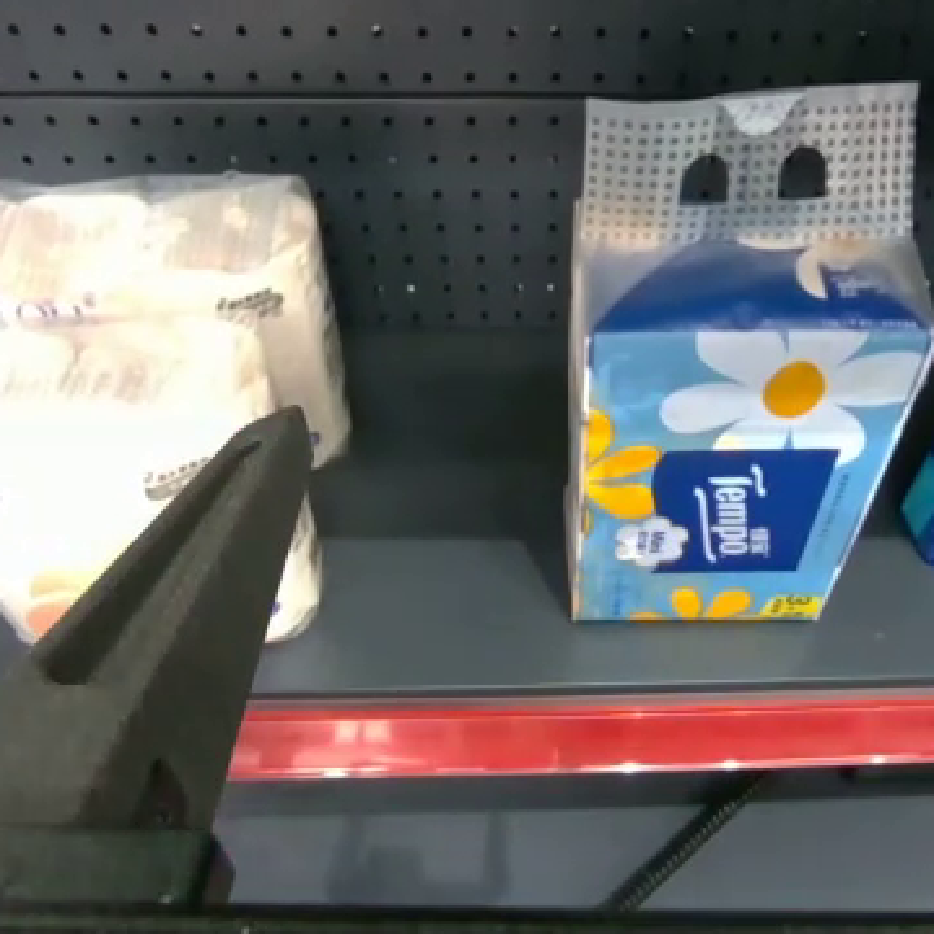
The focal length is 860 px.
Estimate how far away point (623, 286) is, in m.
0.326
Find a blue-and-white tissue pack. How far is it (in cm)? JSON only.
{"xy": [756, 323], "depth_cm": 31.7}
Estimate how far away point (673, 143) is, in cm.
31.9
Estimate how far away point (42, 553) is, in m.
0.381
